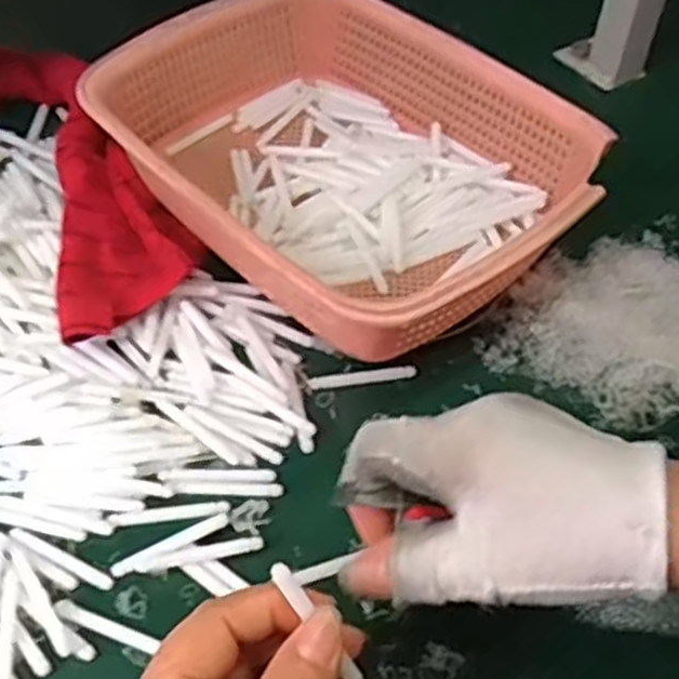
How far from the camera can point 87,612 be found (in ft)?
1.255

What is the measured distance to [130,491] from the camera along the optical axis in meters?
0.417

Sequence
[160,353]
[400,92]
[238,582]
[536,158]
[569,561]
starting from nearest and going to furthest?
1. [569,561]
2. [238,582]
3. [160,353]
4. [536,158]
5. [400,92]

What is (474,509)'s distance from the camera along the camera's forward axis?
11.66 inches

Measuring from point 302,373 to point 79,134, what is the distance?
223 millimetres

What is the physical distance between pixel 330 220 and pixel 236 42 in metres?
0.161

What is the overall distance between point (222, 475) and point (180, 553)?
0.150 feet

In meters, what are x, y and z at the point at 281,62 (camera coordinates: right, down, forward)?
(-0.043, -0.204, 0.616)

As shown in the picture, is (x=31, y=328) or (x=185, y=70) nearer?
(x=31, y=328)

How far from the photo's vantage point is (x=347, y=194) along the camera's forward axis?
543mm

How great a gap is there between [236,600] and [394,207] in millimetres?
298

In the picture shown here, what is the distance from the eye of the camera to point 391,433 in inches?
12.64

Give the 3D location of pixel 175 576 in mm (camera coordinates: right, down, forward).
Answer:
(-77, 112, 396)

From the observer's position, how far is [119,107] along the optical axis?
0.543 metres

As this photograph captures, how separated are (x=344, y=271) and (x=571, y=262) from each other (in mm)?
137

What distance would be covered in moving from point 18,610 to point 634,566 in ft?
0.879

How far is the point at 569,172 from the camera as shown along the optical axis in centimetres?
51.0

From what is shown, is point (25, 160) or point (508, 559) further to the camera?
point (25, 160)

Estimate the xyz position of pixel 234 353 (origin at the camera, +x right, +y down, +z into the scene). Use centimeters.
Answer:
(-6.0, 0.8, 47.5)

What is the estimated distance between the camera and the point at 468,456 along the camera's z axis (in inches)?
11.84

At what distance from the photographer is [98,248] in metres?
0.490

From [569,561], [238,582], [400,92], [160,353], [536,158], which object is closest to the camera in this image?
[569,561]

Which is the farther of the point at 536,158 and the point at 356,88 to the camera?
the point at 356,88
